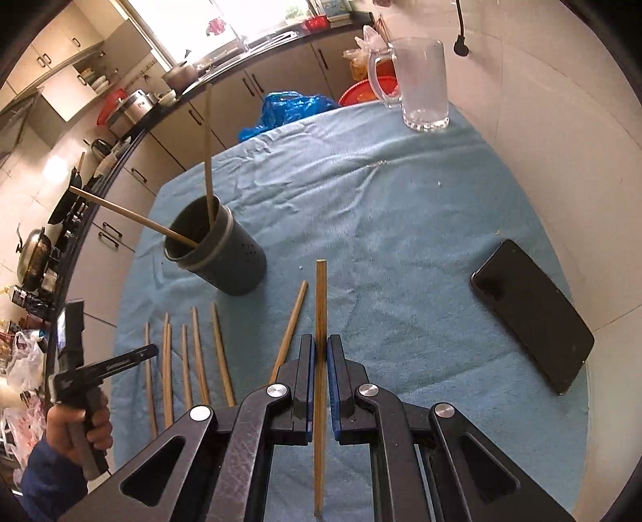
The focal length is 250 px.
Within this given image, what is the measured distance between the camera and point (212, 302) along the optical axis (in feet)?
0.993

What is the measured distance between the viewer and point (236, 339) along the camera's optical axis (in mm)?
268

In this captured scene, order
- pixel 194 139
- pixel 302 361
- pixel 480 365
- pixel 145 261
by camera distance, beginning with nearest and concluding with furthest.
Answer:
1. pixel 302 361
2. pixel 480 365
3. pixel 145 261
4. pixel 194 139

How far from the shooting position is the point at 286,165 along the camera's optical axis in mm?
374

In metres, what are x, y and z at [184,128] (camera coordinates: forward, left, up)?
(1.143, 0.807, 0.908)

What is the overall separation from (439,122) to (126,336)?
0.648m

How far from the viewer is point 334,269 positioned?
26.6cm

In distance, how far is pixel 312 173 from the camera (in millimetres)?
342

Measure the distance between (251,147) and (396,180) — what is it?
31.4 centimetres

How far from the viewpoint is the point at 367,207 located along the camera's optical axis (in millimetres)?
286

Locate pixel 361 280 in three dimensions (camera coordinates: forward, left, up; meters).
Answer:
(0.250, -0.046, -0.003)

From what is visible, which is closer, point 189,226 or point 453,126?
point 189,226

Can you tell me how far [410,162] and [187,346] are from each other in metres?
0.392

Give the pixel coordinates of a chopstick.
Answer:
(320, 305)

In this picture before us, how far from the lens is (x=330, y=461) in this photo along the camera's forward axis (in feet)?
0.597

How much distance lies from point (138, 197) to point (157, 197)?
785 millimetres

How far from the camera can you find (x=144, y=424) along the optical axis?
0.256 meters
